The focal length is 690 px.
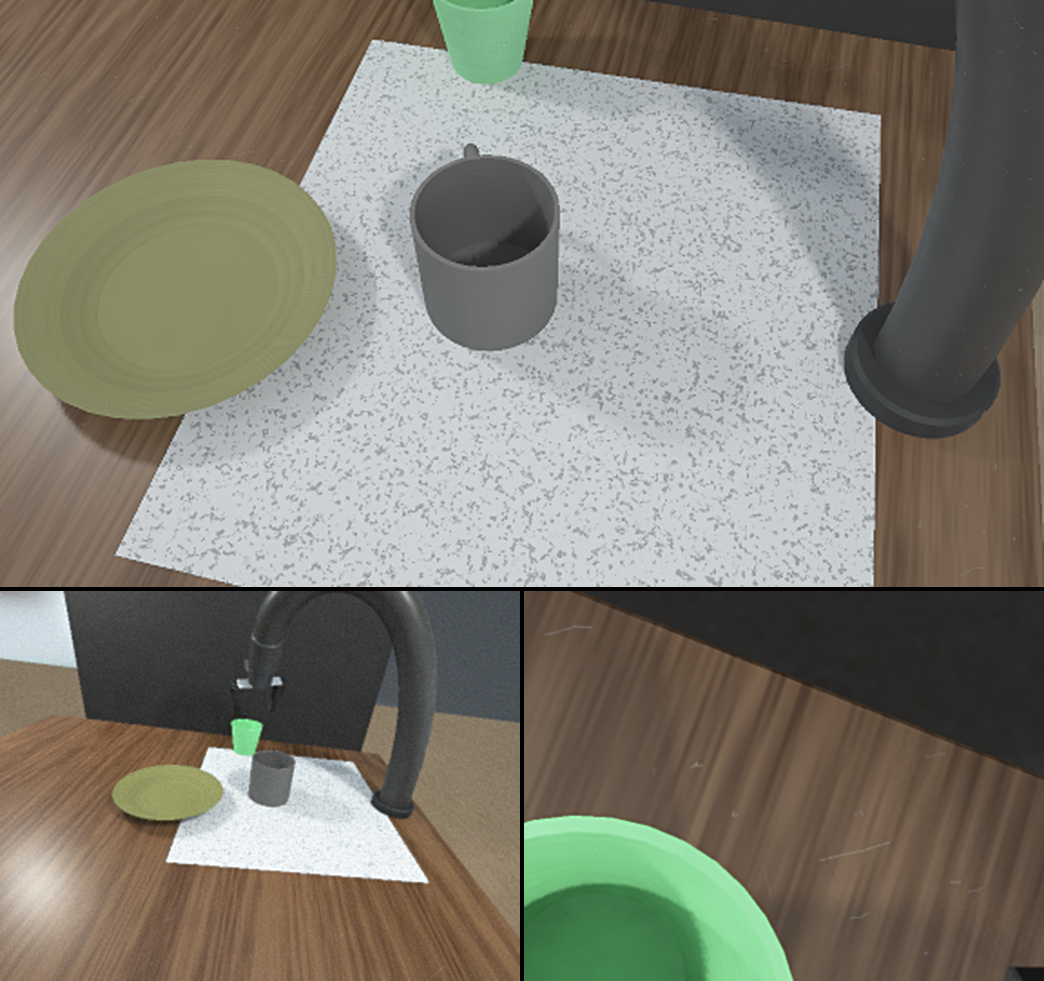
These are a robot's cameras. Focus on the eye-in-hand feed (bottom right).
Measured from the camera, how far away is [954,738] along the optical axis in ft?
2.574

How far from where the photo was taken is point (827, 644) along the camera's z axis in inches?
25.84

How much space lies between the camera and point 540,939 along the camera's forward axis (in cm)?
19.5

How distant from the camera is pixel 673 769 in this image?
0.707 ft

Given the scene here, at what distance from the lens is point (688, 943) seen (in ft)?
0.622

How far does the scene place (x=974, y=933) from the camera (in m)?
0.230

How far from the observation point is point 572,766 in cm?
20.8

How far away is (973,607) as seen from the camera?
52.1cm

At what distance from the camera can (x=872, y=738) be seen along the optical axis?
0.761 ft
